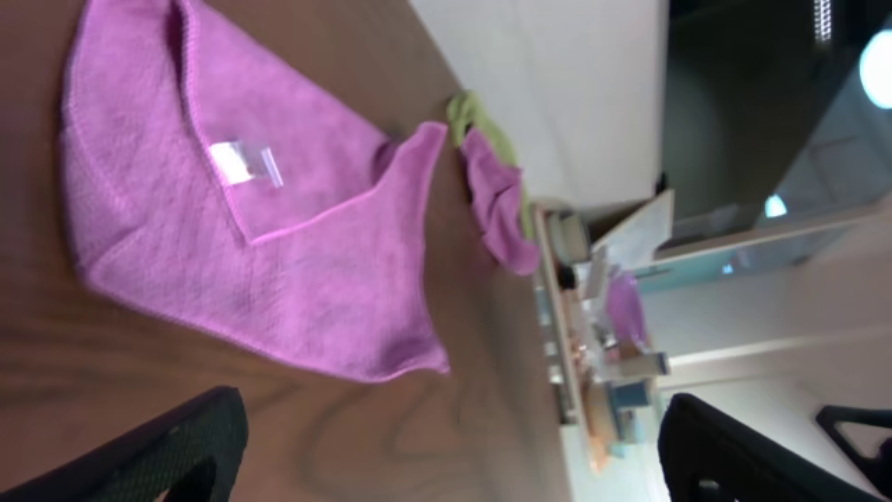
Input: Which horizontal side of the white tag located at (227,155) does the robot's hand occupy in the photo?
Output: right
Input: In this image, should the gripper shift left or right to widen the gap between itself and the fluffy purple terry cloth located at (283,267)?
Output: right
Input: gripper needs to back off from the white tag located at (227,155) — up or down in the frame?
Output: down
Input: On the screen, to get to the white tag located at (227,155), which vertical direction does the fluffy purple terry cloth located at (283,267) need to take?
Output: up
